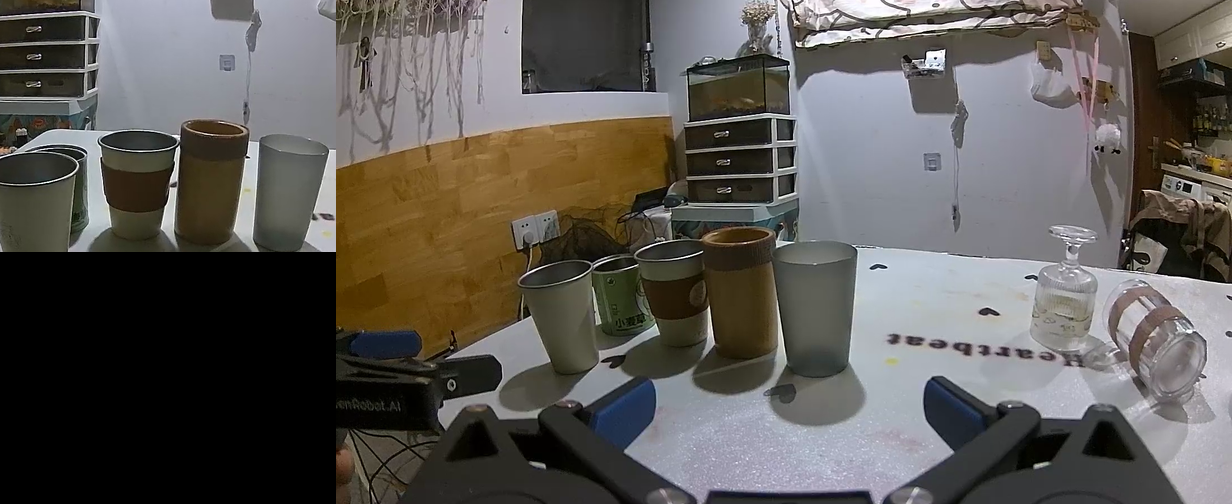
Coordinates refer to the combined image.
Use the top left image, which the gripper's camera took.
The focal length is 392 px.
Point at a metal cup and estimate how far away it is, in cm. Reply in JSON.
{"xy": [30, 216], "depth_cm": 30.0}
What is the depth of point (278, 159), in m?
0.355
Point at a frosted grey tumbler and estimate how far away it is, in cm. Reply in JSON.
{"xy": [287, 193], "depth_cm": 36.3}
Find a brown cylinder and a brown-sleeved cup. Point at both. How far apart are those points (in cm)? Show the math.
Brown cylinder: at (211, 182), depth ≈ 38.3 cm
Brown-sleeved cup: at (138, 185), depth ≈ 38.3 cm
Difference in the image plane ≈ 7.3 cm
Depth difference = 38.3 - 38.3 = 0.0 cm
Distance = sqrt(difference in the image plane^2 + depth difference^2) = sqrt(7.3^2 + 0.0^2) = 7.3 cm
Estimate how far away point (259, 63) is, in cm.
127.4
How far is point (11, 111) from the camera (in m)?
1.187
